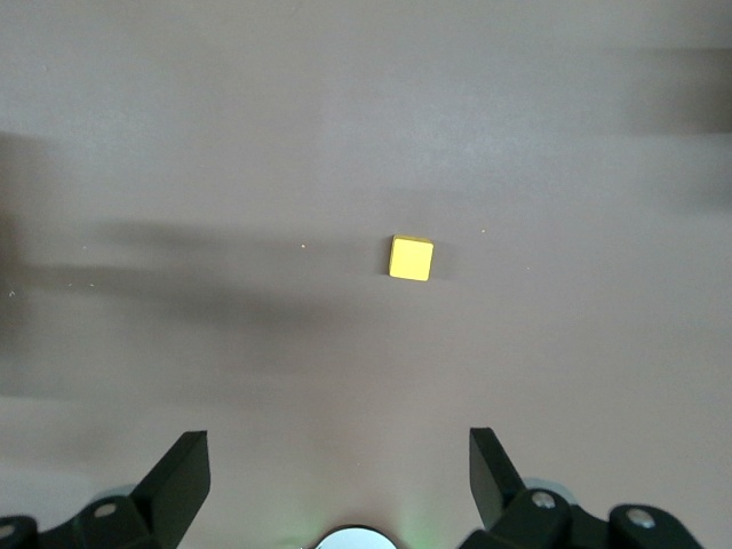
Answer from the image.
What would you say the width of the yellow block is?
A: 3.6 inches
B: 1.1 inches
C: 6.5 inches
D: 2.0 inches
D

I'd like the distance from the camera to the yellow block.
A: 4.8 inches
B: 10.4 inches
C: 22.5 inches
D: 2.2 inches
C

